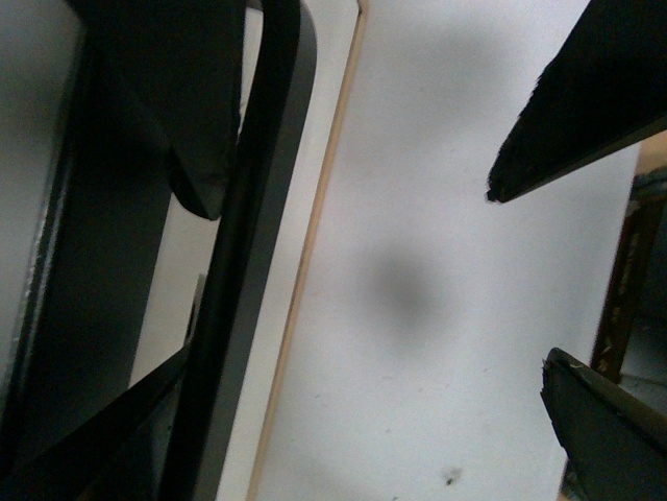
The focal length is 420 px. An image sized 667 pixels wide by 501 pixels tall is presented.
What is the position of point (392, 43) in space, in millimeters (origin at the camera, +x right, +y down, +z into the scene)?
(32, -115, 224)

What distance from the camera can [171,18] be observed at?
47mm

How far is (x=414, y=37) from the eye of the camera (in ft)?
0.727

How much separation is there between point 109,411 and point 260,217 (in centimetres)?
4.5

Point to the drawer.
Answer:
[297,157]

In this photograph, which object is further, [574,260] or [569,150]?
[574,260]

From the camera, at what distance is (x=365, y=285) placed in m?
0.226

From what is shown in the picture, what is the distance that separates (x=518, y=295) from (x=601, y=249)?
4.4 cm

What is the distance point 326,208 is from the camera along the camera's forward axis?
0.232 m

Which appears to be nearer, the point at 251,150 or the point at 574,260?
the point at 251,150

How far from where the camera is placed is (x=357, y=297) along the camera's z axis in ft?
0.744

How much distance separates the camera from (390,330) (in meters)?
0.222

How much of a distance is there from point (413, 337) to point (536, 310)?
0.062 metres

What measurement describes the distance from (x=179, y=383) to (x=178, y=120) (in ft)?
0.169

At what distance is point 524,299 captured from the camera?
206 millimetres

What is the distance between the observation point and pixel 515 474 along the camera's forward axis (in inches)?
8.06

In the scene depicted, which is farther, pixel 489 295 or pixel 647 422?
pixel 489 295

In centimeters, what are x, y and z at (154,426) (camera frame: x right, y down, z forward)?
(-3.4, 3.2, 7.8)
